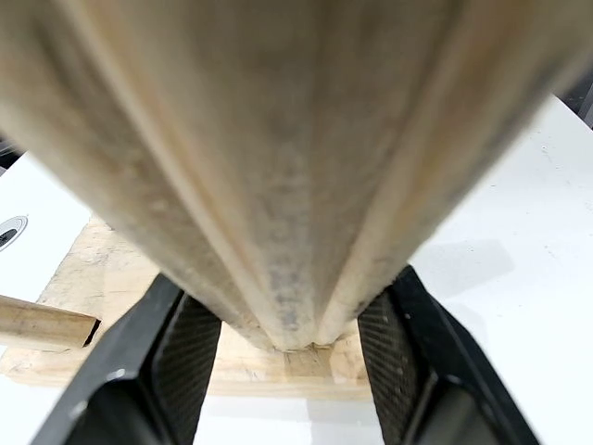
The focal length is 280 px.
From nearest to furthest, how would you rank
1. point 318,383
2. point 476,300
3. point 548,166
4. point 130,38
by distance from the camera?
point 130,38, point 318,383, point 476,300, point 548,166

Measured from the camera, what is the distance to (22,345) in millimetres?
137

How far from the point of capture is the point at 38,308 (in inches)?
5.39

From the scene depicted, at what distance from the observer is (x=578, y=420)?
105 mm

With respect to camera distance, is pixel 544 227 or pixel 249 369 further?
pixel 544 227

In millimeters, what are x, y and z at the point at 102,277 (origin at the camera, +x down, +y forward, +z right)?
(26, 177, -121)

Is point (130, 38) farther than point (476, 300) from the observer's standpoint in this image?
No

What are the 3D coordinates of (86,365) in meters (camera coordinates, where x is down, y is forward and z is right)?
(0.025, 0.055, -0.041)

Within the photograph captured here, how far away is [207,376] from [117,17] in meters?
0.074

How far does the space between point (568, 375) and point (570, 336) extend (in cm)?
1.8

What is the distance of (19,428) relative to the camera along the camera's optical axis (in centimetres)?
14.8

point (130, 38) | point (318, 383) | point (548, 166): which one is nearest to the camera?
point (130, 38)

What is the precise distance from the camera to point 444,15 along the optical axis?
29 mm

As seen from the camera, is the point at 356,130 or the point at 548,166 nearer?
the point at 356,130

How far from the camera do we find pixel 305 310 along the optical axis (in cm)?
6.9

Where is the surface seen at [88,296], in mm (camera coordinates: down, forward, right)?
(36, 169, -125)

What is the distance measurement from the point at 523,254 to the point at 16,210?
0.443 meters

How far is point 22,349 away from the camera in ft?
0.503

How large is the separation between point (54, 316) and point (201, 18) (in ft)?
0.555

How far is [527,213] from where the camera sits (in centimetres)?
16.4

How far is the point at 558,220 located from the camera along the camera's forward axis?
15.8 cm

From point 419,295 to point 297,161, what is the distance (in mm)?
44
